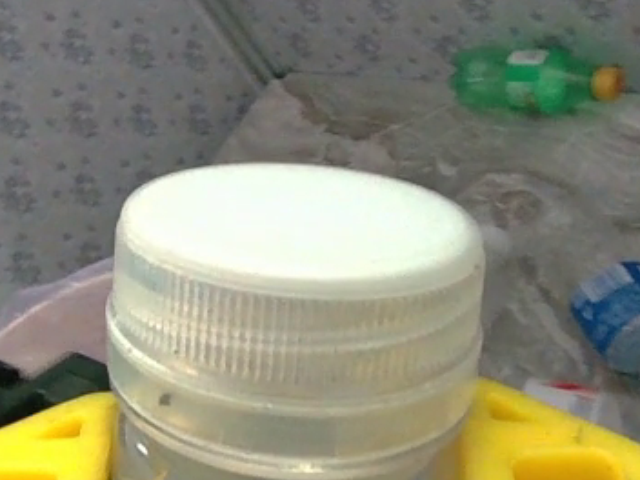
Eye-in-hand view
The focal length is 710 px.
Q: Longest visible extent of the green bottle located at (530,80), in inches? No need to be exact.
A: About 6 in.
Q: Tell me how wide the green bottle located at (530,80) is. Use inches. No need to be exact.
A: About 2 in.
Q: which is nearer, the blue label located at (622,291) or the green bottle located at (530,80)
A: The blue label.
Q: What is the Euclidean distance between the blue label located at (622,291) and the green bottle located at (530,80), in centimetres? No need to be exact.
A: About 25 cm.
